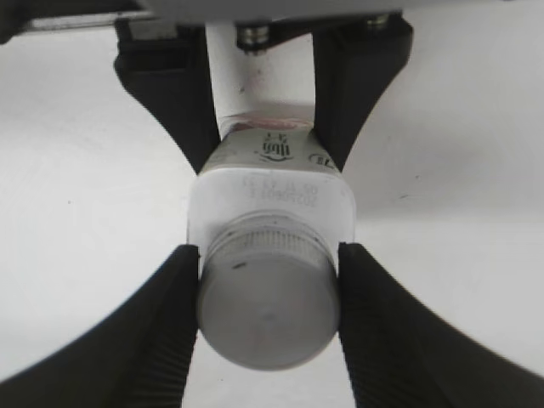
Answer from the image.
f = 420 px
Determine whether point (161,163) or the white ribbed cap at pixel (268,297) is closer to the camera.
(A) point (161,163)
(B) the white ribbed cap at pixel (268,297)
B
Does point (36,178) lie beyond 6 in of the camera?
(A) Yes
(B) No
A
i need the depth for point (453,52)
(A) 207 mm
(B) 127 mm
A
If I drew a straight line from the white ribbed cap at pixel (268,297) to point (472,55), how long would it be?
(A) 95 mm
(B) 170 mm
B
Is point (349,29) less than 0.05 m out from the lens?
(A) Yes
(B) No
B
